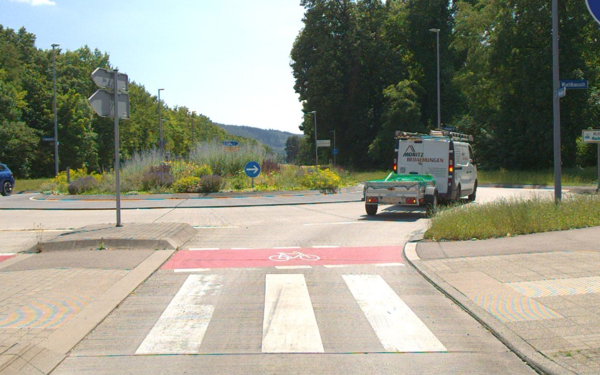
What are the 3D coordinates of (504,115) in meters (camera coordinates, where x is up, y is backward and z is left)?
(5.05, -50.24, -15.22)

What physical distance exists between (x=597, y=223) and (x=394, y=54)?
186 feet

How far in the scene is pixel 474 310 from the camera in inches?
267

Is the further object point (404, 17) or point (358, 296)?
point (404, 17)

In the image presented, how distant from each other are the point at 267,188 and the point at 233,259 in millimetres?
14229

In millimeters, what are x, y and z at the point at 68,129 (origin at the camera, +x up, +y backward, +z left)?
(5735, -70755, 23733)

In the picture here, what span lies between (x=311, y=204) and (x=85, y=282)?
12.6 meters

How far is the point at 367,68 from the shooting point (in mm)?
72306

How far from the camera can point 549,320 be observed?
20.7ft

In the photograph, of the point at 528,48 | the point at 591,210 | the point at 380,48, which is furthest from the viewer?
the point at 380,48

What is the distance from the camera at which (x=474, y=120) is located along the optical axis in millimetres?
51434

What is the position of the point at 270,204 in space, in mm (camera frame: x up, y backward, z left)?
(-485, -20780, 890)

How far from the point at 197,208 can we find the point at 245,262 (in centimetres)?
1018

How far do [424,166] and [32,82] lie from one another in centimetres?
5990

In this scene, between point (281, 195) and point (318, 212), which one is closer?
point (318, 212)

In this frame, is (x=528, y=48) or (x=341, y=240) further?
(x=528, y=48)

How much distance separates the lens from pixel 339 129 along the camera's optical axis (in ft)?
246

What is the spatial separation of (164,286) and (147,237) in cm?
362

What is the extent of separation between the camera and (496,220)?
13269 mm

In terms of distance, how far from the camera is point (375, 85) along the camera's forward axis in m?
71.0

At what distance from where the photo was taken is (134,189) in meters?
24.5

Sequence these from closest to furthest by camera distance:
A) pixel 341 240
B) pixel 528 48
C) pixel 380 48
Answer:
pixel 341 240 → pixel 528 48 → pixel 380 48

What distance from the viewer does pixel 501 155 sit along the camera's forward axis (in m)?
48.8
